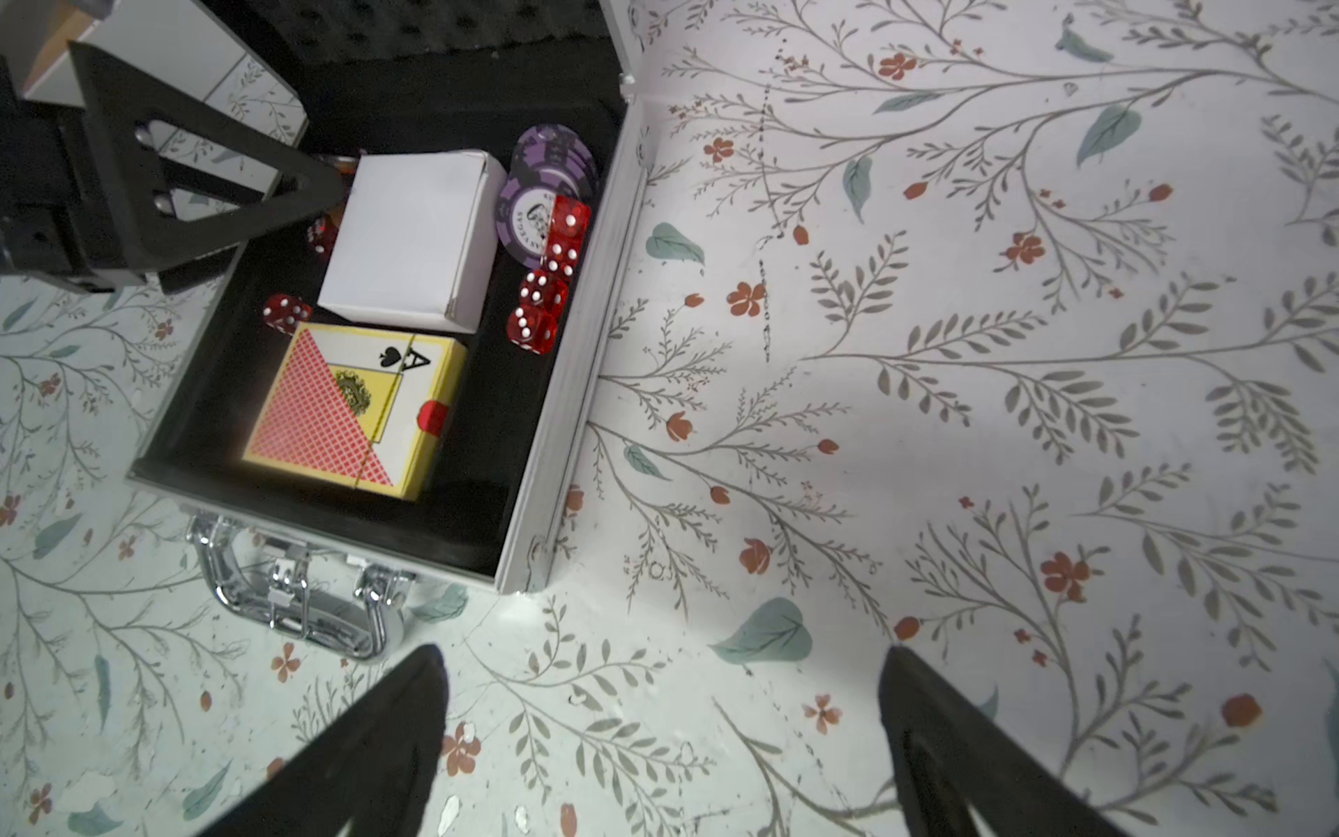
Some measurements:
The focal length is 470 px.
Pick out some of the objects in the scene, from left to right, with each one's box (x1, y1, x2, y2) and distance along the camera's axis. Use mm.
- yellow playing card box: [243, 323, 466, 501]; 198 mm
- red die: [262, 293, 312, 335]; 232 mm
- white cardboard box: [318, 151, 506, 333]; 211 mm
- purple poker chip: [494, 166, 578, 269]; 208 mm
- red die: [507, 304, 557, 354]; 195 mm
- purple poker chip: [513, 125, 598, 202]; 212 mm
- red die: [520, 271, 569, 322]; 199 mm
- red die: [544, 197, 590, 282]; 201 mm

